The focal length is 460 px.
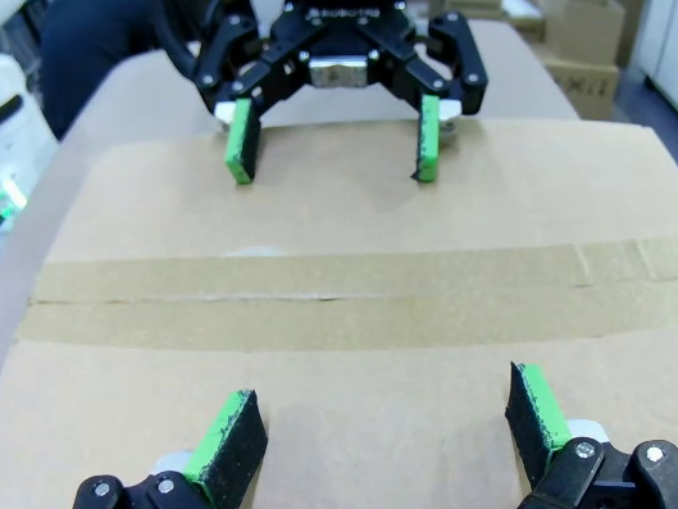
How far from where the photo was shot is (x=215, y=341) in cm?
16.9

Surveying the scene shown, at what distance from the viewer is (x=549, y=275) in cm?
17.6

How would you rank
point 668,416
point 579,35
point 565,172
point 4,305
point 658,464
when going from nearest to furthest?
point 658,464 < point 668,416 < point 565,172 < point 4,305 < point 579,35

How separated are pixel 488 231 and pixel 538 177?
49 millimetres

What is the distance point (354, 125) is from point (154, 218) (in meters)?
0.12

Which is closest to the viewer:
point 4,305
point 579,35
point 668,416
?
point 668,416

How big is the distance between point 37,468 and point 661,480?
0.632 ft

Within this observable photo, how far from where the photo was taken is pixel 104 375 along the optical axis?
0.16 meters

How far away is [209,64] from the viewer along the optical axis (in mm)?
227

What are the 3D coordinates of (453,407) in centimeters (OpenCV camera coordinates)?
(3.7, 5.0, 14.4)

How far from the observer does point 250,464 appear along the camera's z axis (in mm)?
124

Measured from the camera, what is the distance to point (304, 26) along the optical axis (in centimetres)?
23.1

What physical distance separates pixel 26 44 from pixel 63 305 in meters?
3.81

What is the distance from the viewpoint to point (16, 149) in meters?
0.53

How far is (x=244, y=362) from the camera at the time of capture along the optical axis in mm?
162

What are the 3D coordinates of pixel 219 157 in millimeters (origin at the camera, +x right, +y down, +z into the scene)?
(-65, -53, 246)

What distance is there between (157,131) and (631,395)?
494mm

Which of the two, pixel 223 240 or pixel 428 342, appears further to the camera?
pixel 223 240

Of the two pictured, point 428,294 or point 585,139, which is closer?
point 428,294

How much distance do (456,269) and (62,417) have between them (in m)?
0.17

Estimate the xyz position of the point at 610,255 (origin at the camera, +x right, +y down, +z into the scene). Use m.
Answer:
(0.117, -0.001, 0.178)

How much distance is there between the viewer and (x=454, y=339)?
161 millimetres

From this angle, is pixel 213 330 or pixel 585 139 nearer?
pixel 213 330
